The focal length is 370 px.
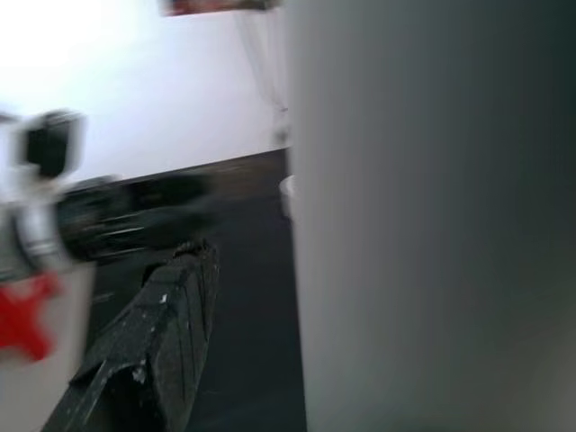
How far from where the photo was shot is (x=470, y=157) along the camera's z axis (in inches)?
2.51

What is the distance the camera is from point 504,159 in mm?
62

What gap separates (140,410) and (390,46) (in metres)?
0.080

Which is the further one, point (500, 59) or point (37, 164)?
point (37, 164)

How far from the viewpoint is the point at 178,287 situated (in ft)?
0.250

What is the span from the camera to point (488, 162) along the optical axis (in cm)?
6.3

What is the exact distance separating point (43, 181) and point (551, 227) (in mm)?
252

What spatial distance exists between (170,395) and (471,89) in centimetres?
7.6

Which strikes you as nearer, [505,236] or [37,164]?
[505,236]

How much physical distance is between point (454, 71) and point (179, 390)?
0.252 ft

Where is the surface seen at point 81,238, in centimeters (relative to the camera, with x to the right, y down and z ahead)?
(-13.7, 1.7, 23.9)

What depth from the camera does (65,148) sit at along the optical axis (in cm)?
23.1

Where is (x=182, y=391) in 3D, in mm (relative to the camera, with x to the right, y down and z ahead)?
(-20, 34, 69)

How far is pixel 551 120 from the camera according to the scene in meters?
0.058

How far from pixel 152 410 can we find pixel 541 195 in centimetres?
7.6

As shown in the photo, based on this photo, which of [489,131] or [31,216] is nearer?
[489,131]

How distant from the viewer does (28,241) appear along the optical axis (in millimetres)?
220

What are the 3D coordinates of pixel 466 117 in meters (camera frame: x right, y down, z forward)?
(0.031, -0.017, 0.064)

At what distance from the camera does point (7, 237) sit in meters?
0.217

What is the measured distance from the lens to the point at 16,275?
0.236 metres
